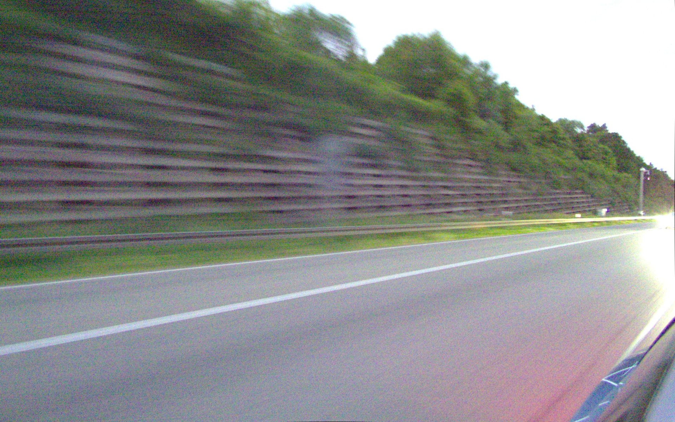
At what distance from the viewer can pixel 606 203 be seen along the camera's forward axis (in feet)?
174

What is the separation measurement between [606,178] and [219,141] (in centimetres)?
6494

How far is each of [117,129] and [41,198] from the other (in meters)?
3.08

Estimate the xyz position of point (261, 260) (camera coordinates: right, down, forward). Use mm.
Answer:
(-1980, 1428, 9686)

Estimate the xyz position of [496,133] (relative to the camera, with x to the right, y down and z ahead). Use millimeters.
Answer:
(15270, -6577, 32676)

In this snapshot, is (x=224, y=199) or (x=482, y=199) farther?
(x=482, y=199)

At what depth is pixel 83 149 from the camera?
11.6m

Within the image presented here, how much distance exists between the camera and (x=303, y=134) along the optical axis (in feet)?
57.7

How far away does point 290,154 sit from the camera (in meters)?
16.6

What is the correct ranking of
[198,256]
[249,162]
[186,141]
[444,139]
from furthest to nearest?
[444,139]
[249,162]
[186,141]
[198,256]

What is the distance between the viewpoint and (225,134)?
1416 cm

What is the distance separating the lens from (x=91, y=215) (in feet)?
36.7

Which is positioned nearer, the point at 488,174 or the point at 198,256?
the point at 198,256

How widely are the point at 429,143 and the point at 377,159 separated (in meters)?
6.49

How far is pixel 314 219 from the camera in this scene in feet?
55.3

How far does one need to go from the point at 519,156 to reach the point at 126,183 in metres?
34.6

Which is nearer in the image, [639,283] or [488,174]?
[639,283]

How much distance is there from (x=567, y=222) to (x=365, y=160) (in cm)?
2070

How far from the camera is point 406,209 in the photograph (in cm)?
2156

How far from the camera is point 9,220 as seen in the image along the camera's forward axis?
974 cm

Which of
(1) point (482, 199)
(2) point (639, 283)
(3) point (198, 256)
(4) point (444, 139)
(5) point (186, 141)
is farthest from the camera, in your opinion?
(1) point (482, 199)

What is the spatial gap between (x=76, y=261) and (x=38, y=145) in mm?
5507

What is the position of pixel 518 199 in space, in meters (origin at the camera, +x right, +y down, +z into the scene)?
(17.14, -0.63, 32.36)
